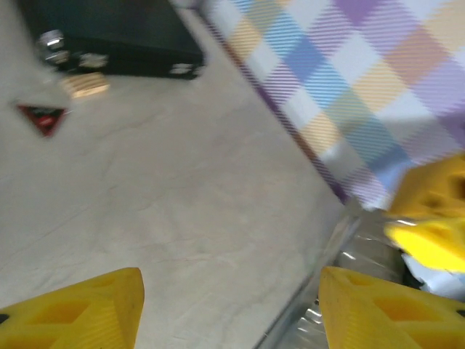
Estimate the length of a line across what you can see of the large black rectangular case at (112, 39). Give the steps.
Physical span ~ 28.0 cm
Opposite edges: (33, 39), (193, 39)
Span in the image = 193 - 33 = 160 px
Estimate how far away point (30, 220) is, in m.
0.309
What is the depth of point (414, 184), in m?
0.124
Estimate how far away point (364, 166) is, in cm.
72.0
